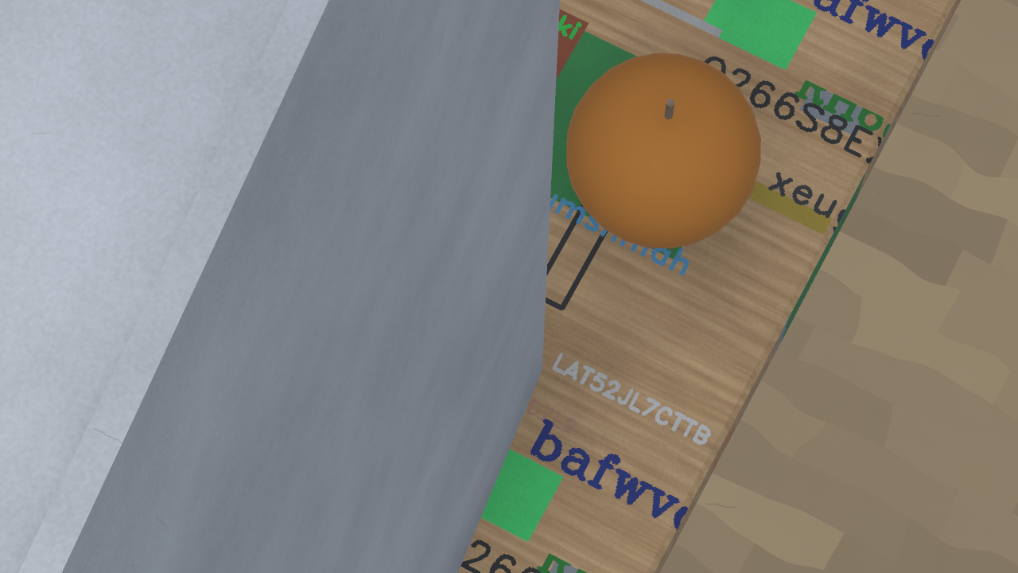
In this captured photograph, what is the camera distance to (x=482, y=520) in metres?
0.824

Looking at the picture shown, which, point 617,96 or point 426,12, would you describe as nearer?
point 426,12

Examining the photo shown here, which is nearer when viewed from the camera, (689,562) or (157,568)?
(157,568)

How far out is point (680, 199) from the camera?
0.809 meters

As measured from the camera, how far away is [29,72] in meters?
0.368

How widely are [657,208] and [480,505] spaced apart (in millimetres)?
106

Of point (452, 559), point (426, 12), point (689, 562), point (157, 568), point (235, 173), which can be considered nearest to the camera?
point (235, 173)

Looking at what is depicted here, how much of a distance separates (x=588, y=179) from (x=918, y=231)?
0.768 m

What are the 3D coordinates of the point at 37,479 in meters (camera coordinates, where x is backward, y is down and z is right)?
(-0.349, 0.026, -0.062)

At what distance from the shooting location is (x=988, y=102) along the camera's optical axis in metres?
1.583

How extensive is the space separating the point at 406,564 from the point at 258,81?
0.337m

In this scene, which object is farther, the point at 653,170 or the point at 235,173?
the point at 653,170

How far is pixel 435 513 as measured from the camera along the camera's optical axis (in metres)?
0.708

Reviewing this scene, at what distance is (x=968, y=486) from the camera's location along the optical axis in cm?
150.3

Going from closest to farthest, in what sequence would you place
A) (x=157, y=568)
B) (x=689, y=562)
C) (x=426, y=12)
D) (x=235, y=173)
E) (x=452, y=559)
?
(x=235, y=173) → (x=157, y=568) → (x=426, y=12) → (x=452, y=559) → (x=689, y=562)

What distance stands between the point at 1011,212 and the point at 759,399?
0.627ft

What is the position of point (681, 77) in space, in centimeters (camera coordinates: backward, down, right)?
(-81.5, -6.5, 5.4)

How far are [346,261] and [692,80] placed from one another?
0.375 m

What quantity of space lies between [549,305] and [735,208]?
2.74 inches

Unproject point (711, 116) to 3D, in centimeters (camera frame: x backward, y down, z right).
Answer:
(-81.0, -5.2, 6.2)

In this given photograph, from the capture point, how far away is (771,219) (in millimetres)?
858

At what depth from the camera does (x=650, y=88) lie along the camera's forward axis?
81.3 centimetres

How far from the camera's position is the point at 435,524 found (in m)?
0.716
